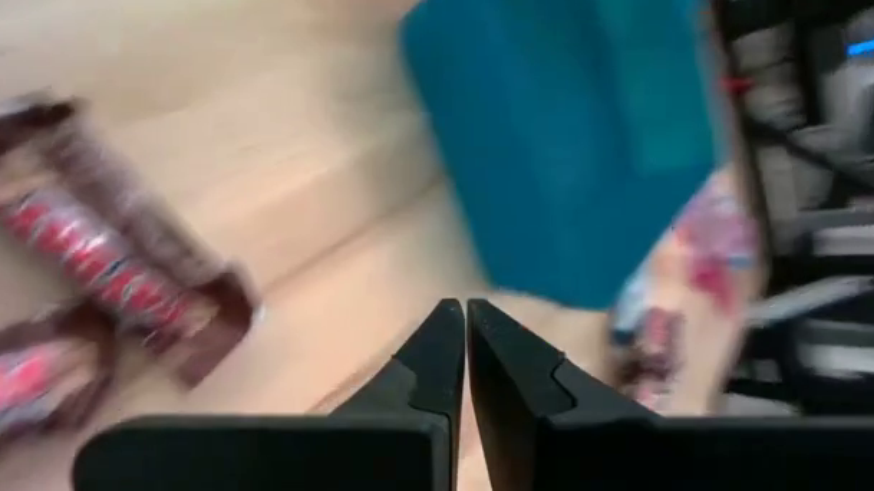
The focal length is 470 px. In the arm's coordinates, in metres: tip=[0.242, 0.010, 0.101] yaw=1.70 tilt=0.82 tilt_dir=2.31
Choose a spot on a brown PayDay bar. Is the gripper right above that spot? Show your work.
Brown PayDay bar: at (63, 197)
Going straight down, the gripper lands at: (269, 300)
Offset right in the image ~ -0.071 m
Offset up in the image ~ 0.033 m
Image right, in the arm's axes = (cos(yaw), sin(yaw)) = (cos(1.70), sin(1.70)) = (-0.129, 0.992)
Image up, in the arm's axes = (-sin(yaw), cos(yaw)) = (-0.992, -0.129)
Move = offset right * image right + offset up * image up = -0.071 * (-0.129, 0.992) + 0.033 * (-0.992, -0.129) = (-0.024, -0.075) m
Goal = tip + move = (0.242, 0.010) + (-0.024, -0.075) = (0.218, -0.065) m
Distance to move = sqrt((-0.024)**2 + (-0.075)**2) = 0.079 m
Lined up (within 0.02 m)? 0.079 >= 0.02, so no
